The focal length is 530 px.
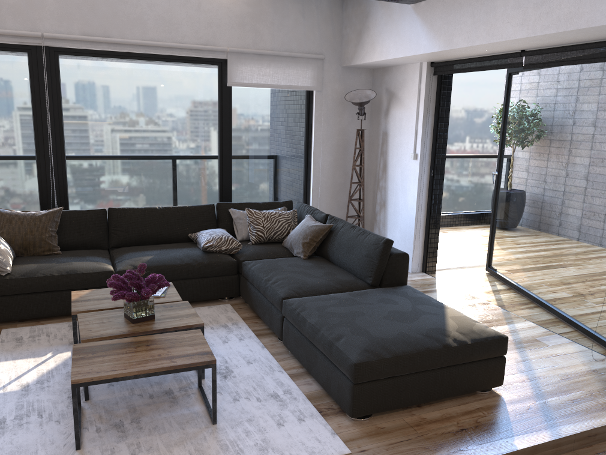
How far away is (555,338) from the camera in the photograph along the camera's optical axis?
12.6 ft

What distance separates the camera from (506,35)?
3.55 metres

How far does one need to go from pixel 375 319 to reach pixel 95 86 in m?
3.47

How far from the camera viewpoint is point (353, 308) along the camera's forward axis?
3.26 m

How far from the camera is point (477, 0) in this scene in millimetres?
3780

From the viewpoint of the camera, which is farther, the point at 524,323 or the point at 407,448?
the point at 524,323

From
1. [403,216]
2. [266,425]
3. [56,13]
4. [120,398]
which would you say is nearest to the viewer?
[266,425]

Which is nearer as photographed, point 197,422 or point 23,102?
point 197,422

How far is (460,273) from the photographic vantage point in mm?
5561

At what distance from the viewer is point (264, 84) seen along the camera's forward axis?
5.42m

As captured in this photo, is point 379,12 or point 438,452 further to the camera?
point 379,12

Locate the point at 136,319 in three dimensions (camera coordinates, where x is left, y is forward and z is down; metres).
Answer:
(0.94, 2.99, 0.52)

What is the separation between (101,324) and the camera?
296 centimetres

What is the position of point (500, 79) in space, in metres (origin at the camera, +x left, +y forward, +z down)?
(-14.81, 40.13, -11.11)

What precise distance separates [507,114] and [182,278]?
3.48m

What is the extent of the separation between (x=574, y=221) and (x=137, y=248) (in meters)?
3.57

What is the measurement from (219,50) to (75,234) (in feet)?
7.18

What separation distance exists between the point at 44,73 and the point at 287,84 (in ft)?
7.41

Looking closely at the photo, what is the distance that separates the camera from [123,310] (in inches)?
125

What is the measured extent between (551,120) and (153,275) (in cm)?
349

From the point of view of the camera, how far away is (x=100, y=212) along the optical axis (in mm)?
4617

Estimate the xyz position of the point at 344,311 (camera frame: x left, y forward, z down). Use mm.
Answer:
(-253, 3220, 508)

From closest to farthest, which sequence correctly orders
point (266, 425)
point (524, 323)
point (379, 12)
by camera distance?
point (266, 425), point (524, 323), point (379, 12)
